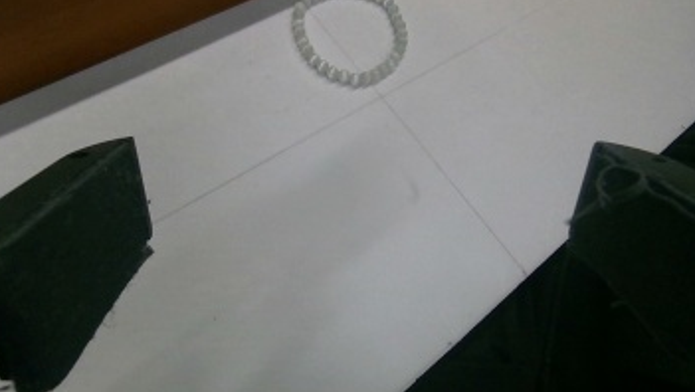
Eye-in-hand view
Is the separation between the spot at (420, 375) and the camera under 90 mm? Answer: No
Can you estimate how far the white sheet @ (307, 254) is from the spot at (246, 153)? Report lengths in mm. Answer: That's roughly 51 mm.
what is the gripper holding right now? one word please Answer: nothing
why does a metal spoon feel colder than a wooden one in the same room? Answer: metal conducts heat away from your hand faster than wood does.
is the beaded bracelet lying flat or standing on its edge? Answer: it's lying flat on the white surface.
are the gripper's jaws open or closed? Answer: they're wide open
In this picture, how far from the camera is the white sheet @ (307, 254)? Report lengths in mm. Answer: 173 mm.
